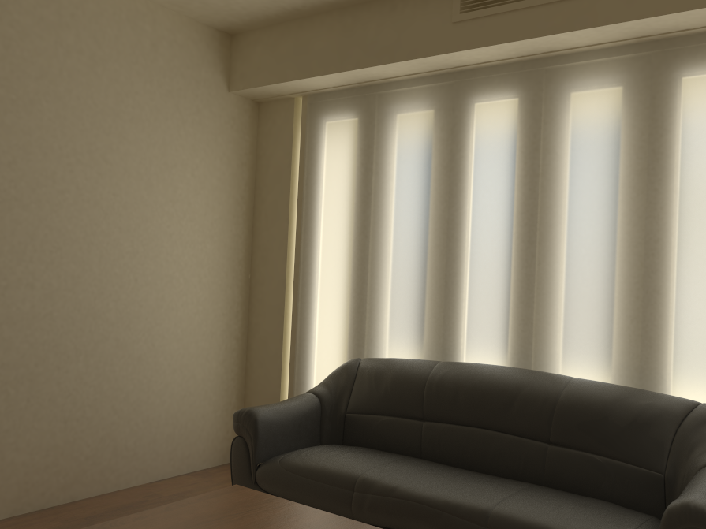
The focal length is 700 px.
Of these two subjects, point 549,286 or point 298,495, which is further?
point 549,286

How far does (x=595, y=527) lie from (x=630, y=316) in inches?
47.5

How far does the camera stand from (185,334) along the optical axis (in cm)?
461

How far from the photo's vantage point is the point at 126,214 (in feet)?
13.8

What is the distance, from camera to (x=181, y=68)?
178 inches

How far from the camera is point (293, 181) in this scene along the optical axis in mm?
4905

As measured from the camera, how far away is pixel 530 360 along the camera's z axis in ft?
12.4

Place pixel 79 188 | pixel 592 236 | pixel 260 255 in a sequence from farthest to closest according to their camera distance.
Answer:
pixel 260 255
pixel 79 188
pixel 592 236

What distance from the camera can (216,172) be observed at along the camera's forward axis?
479 centimetres

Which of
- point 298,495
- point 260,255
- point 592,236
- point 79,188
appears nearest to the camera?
point 298,495

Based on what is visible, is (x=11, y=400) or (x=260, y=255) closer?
(x=11, y=400)

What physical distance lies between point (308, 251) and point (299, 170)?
1.90ft

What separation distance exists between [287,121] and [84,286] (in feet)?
5.96

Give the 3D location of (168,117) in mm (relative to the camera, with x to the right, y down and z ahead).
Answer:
(-1177, -940, 4447)

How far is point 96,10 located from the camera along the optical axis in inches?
158

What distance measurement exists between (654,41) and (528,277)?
133cm

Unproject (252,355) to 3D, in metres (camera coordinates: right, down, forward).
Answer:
(-0.72, 0.65, 5.02)

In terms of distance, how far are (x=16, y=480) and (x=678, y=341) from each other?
345 cm

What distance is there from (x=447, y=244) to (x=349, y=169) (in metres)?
0.89

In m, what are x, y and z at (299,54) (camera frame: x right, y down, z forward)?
(-0.34, -1.35, 4.48)

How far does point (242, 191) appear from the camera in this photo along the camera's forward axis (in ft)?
16.4

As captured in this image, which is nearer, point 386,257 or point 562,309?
point 562,309

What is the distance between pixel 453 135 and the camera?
4.11 metres
